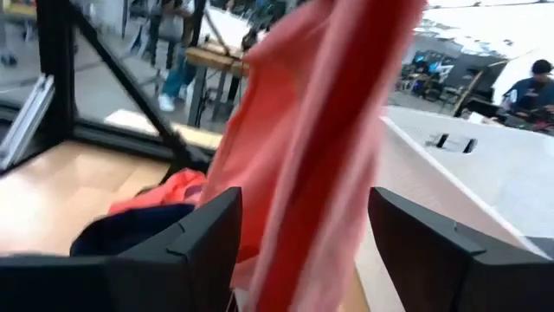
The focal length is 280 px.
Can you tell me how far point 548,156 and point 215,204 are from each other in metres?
0.546

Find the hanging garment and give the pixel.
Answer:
[316, 130]

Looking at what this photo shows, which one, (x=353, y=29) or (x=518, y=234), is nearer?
(x=353, y=29)

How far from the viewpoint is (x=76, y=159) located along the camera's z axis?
0.467m

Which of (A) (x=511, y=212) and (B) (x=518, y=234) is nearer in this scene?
(B) (x=518, y=234)

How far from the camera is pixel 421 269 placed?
72mm

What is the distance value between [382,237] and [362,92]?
4.9 cm

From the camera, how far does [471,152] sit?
440 mm

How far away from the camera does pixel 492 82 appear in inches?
126.29

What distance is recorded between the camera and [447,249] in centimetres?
6.3

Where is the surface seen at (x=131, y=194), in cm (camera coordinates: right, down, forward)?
(-22.2, 6.0, 42.9)

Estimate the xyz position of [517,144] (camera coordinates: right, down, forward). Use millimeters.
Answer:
(379, -18, 435)

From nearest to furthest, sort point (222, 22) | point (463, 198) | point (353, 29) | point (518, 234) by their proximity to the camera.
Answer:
1. point (353, 29)
2. point (518, 234)
3. point (463, 198)
4. point (222, 22)

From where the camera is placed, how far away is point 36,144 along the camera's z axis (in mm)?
450

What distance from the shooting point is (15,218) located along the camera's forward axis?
0.334 meters

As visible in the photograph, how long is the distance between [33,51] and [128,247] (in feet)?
14.141

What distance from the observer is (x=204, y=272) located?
0.231 ft
